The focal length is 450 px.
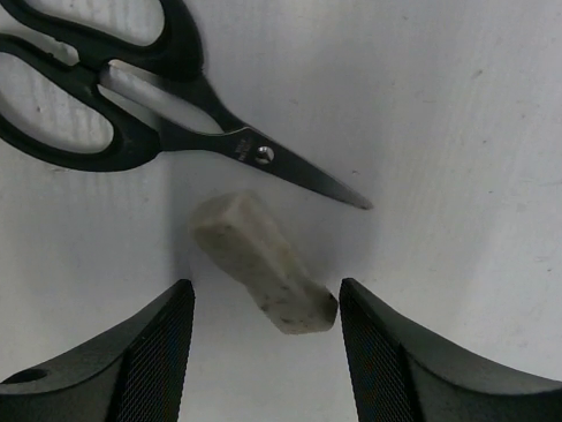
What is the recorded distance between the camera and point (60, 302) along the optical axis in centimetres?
15.0

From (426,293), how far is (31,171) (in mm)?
136

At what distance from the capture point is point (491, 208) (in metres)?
0.150

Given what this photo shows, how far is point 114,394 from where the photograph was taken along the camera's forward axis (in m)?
0.070

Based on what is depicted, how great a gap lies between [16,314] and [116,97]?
0.086 metres

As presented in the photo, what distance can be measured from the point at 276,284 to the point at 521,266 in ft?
0.299

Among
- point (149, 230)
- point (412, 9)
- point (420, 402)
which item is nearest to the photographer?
point (420, 402)

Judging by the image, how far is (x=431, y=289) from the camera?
164mm

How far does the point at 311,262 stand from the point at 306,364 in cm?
5.0

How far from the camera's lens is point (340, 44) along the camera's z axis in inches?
4.72

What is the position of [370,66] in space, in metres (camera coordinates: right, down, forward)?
(0.024, -0.039, 0.124)

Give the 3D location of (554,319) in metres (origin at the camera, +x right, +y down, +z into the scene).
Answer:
(0.107, 0.043, 0.177)

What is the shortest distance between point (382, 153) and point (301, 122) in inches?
1.06

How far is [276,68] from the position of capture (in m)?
0.121

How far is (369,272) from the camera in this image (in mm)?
157

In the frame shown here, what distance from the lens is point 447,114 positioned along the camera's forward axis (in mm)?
133

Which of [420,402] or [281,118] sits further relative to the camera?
[281,118]

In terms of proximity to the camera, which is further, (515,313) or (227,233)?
(515,313)

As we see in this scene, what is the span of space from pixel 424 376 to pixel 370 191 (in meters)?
0.080

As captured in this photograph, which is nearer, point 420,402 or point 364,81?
point 420,402

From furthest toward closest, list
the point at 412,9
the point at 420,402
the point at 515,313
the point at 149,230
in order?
the point at 515,313 > the point at 149,230 > the point at 412,9 > the point at 420,402

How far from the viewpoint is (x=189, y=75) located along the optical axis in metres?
0.117

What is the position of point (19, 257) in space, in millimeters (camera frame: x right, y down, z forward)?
(-83, 15, 140)
